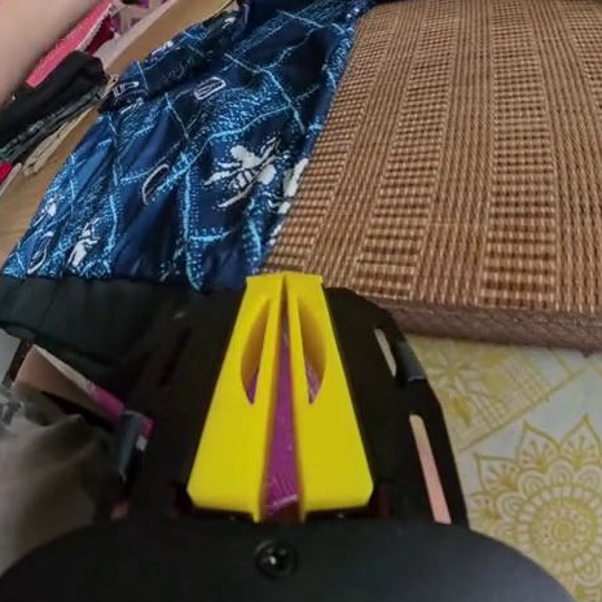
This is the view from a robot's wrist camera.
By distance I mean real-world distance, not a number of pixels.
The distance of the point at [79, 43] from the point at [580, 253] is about 3648 mm.
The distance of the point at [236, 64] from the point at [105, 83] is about 799 mm.
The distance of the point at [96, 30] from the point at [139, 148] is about 3177 mm.
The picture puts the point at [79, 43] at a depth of 2297 mm.
